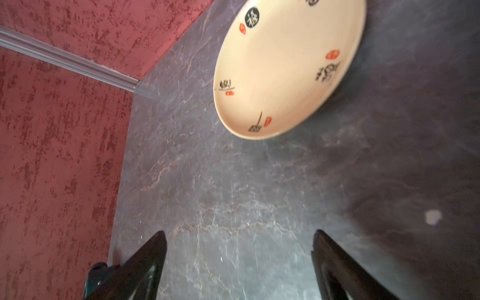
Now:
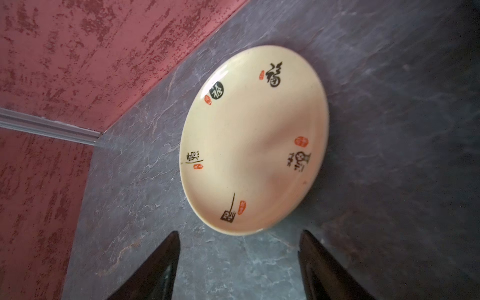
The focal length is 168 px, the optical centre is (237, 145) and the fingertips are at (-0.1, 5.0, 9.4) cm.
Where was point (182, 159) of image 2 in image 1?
[215, 86]
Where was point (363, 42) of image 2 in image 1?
out of view
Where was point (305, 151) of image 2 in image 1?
[335, 62]
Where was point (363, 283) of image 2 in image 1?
[369, 170]
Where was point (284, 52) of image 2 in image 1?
out of view
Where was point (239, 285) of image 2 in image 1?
[259, 183]
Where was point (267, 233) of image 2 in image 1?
[288, 142]
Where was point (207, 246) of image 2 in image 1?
[234, 158]
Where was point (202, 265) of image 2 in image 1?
[229, 173]
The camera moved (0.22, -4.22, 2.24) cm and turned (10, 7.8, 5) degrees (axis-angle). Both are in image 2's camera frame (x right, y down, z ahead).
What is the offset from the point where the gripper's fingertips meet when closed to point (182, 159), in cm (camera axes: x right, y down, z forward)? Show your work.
Match in image 1: (215, 86)
Lens distortion: small, but non-square pixels can throw off triangulation
Depth ≈ 18.6 cm
Right of the camera ≈ -6.0 cm
Down from the camera ≈ 1.4 cm
From the fingertips = (right, down, depth) - fingertips = (-6.0, 1.4, 18.6) - (-0.1, 5.0, 9.4) = (-5.9, -3.6, 9.2) cm
Is that point where the fingertips would close? no
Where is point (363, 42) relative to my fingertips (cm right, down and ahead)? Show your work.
Match in image 1: out of view, so can't triangulate
Depth ≈ 11.5 cm
Right of the camera ≈ 8.7 cm
Down from the camera ≈ -6.7 cm
From the fingertips = (right, down, depth) - fingertips = (8.7, -6.7, 11.5) - (-0.1, 5.0, 9.4) = (8.8, -11.7, 2.1) cm
Is that point where the fingertips would close? no
